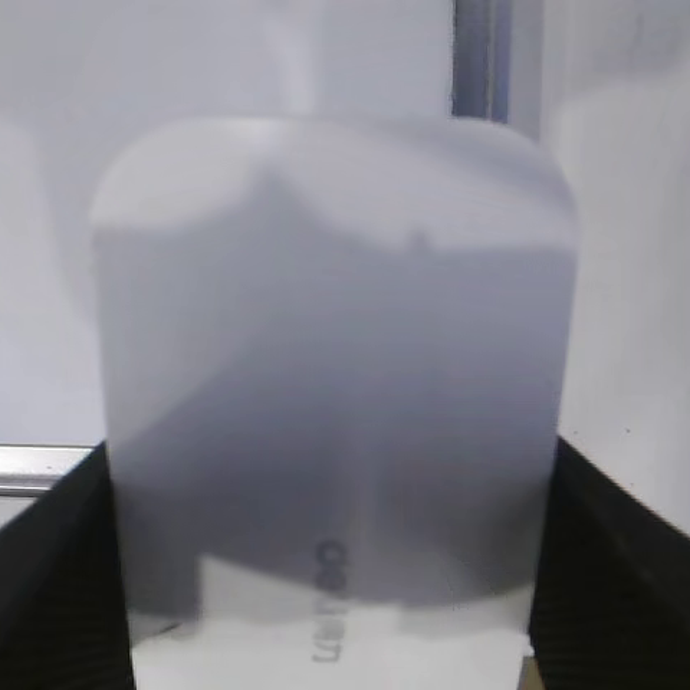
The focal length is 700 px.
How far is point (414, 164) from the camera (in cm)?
9.0
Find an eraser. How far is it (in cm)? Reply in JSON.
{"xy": [334, 361], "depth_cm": 9.4}
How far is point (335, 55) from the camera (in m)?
0.24
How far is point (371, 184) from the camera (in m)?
0.09
